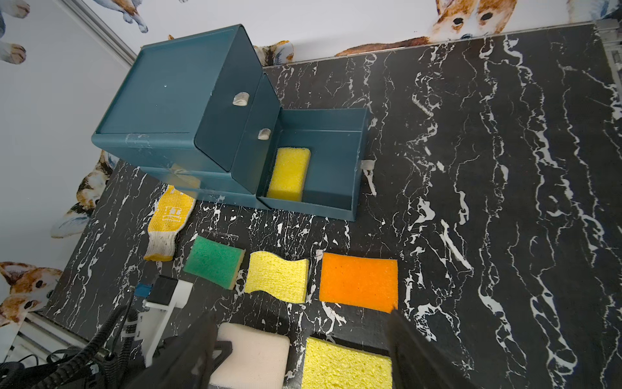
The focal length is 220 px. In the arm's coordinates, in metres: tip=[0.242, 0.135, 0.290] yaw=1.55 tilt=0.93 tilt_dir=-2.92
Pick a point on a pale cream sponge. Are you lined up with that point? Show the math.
Pale cream sponge: pixel (252, 353)
Spot straight below the gripper: (359, 309)
Error right in the image ≈ -0.158 m
Error up in the image ≈ -0.057 m
Image right, in the arm's axes = (cos(yaw), sin(yaw)) = (cos(1.55), sin(1.55)) = (0.021, 1.000)
Image up, in the arm's axes = (-sin(yaw), cos(yaw)) = (-1.000, 0.021)
Move = error right × image right + error up × image up = -0.158 × (0.021, 1.000) + (-0.057) × (-1.000, 0.021) = (0.054, -0.159) m
Goal = tip + move = (0.242, 0.135) + (0.054, -0.159) = (0.296, -0.024) m
Distance to move = √(0.054² + (-0.159)²) = 0.168 m
Lined up (within 0.02 m)? 0.168 ≥ 0.02, so no
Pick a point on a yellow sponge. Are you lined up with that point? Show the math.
Yellow sponge: pixel (288, 174)
Spot straight below the gripper: (359, 309)
Error right in the image ≈ -0.114 m
Error up in the image ≈ 0.227 m
Image right, in the arm's axes = (cos(yaw), sin(yaw)) = (cos(1.55), sin(1.55)) = (0.021, 1.000)
Image up, in the arm's axes = (-sin(yaw), cos(yaw)) = (-1.000, 0.021)
Move = error right × image right + error up × image up = -0.114 × (0.021, 1.000) + 0.227 × (-1.000, 0.021) = (-0.229, -0.109) m
Goal = tip + move = (0.242, 0.135) + (-0.229, -0.109) = (0.013, 0.026) m
Distance to move = √((-0.229)² + (-0.109)²) = 0.254 m
Lined up (within 0.02 m)? 0.254 ≥ 0.02, so no
